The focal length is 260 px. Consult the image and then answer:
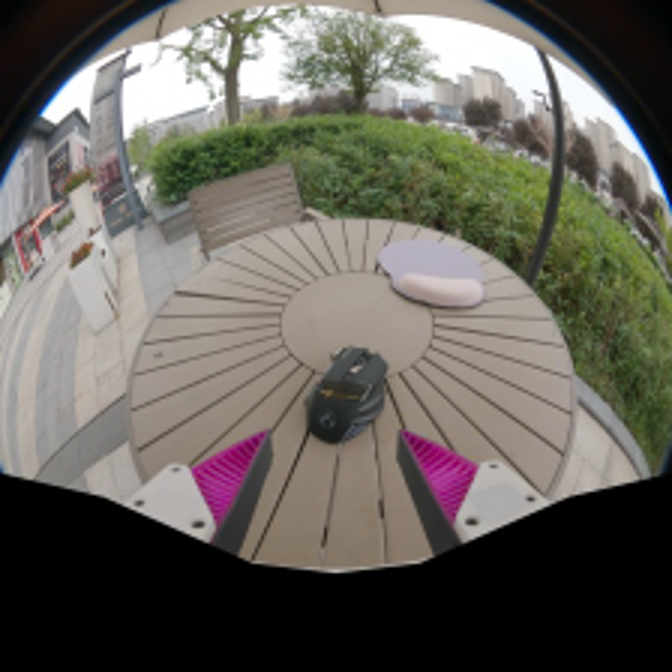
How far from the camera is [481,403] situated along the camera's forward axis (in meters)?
0.300

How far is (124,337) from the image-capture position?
1489mm

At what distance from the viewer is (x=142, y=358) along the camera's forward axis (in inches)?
14.50

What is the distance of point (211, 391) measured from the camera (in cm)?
33.0

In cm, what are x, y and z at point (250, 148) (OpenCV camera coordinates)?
(-112.6, -244.7, 265.0)

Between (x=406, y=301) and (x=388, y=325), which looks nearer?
(x=388, y=325)

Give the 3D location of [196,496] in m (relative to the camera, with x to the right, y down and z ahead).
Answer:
(-0.054, 0.062, 0.075)

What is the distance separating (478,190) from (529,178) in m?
1.066

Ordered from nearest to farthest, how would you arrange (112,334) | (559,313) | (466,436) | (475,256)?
1. (466,436)
2. (475,256)
3. (559,313)
4. (112,334)

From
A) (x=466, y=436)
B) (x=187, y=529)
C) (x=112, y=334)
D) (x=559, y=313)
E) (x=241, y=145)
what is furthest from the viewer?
(x=241, y=145)

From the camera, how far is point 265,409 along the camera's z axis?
31.1 cm

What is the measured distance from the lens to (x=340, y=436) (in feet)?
0.895

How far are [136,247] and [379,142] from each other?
3.363 meters

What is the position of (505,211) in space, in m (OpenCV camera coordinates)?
(1.032, -0.754, 1.217)

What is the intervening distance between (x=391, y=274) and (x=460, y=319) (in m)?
0.160

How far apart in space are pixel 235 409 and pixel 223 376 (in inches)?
2.40

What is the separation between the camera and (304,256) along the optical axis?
556 mm

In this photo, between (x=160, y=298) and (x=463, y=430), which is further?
(x=160, y=298)

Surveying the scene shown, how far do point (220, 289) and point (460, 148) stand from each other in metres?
2.839

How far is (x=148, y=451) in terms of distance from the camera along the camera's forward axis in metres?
0.256

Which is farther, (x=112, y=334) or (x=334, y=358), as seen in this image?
(x=112, y=334)

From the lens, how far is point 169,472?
8.7cm

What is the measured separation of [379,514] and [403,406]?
0.448 feet
